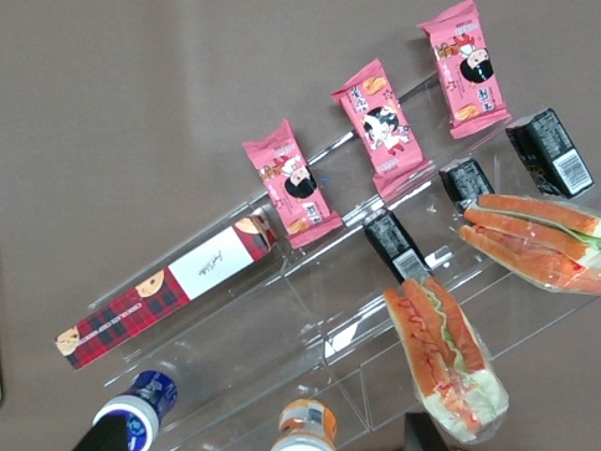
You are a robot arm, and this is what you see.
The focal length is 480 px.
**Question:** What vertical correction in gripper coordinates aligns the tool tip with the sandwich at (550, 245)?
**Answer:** up: 3.9 cm

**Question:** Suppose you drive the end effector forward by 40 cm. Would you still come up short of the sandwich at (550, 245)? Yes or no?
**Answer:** no

